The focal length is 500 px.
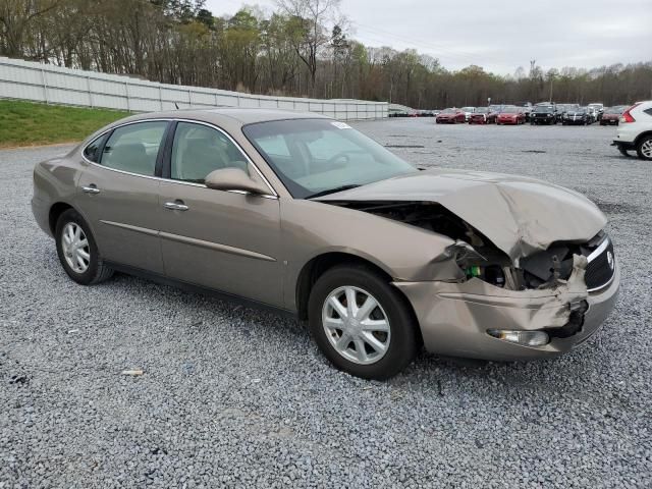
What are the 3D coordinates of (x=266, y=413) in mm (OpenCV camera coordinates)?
(-325, 919, 2734)

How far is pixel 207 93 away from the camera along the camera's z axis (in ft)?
102

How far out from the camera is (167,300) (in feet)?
14.1

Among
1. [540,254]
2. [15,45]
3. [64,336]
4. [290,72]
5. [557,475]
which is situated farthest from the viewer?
[290,72]

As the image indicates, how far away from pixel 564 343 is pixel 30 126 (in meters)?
21.0

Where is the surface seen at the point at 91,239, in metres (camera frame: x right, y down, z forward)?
(-2.07, -0.04, 4.41)

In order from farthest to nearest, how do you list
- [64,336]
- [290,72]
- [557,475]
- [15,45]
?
[290,72], [15,45], [64,336], [557,475]

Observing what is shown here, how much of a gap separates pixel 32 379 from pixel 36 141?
1785 centimetres

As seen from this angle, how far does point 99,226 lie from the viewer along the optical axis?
14.0 ft

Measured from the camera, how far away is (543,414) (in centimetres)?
269

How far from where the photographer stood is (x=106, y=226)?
165 inches

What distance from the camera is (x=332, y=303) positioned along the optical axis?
9.89ft

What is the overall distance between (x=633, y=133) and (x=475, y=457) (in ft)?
49.3

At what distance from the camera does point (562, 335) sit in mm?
2561

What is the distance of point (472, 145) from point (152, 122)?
18.2 m

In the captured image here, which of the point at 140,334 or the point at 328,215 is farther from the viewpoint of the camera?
the point at 140,334

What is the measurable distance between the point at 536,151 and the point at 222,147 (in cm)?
1636

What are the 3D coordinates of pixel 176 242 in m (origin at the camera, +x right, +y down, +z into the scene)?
(-1.10, -0.01, 3.70)

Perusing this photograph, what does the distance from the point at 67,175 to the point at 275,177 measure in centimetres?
237

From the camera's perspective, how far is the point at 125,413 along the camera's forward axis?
2.73 metres

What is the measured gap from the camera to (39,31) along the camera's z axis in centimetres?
3816

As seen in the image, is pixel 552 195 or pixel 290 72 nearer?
pixel 552 195
